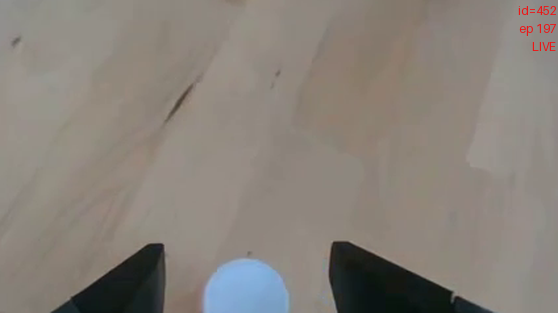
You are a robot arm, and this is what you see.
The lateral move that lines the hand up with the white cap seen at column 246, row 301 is 0.2 centimetres left.
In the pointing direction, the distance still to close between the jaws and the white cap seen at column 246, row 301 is 1.2 centimetres.
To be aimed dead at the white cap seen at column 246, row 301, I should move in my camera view down.
